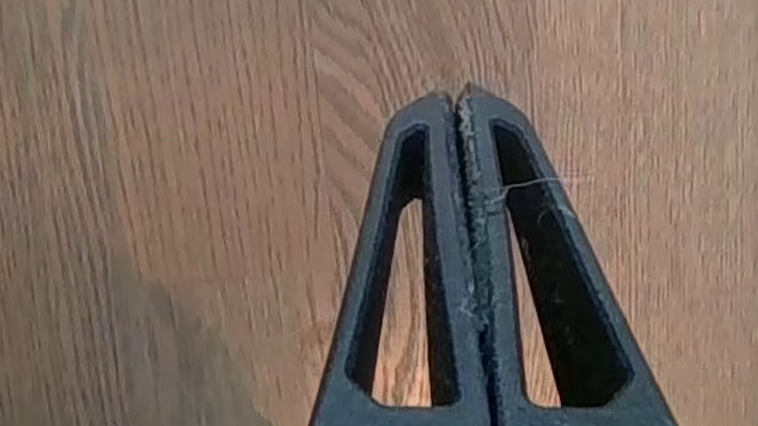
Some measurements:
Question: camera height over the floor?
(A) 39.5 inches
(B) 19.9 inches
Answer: B

